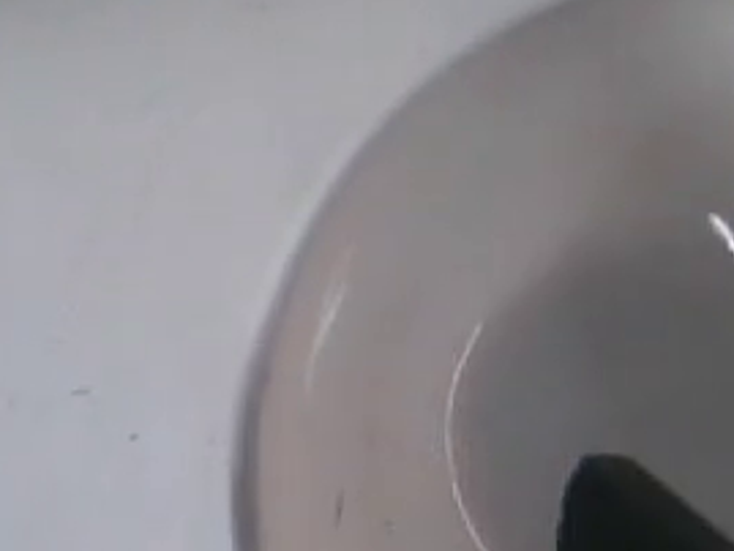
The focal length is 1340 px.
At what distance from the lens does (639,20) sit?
0.688 feet

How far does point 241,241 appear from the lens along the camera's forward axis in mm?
199

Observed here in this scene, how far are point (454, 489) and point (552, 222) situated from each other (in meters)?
0.042

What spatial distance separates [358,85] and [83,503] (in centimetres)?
7.4

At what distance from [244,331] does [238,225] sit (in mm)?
16

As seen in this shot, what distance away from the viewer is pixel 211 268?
0.198 meters

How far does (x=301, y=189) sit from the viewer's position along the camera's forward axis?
0.659 ft

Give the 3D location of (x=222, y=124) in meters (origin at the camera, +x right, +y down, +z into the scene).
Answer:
(-0.022, -0.023, 0.200)

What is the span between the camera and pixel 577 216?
0.206 meters

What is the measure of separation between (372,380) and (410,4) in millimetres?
58

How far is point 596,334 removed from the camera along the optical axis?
8.07 inches

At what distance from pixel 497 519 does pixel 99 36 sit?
0.304 feet

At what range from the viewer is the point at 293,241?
200mm

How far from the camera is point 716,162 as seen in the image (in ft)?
0.687

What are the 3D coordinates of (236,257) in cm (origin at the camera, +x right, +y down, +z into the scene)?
(-1.9, -0.3, 19.9)

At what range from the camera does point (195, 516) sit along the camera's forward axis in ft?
0.640

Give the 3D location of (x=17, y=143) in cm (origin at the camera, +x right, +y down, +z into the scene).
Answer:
(-5.2, -2.0, 19.6)

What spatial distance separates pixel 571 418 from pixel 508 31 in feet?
0.193
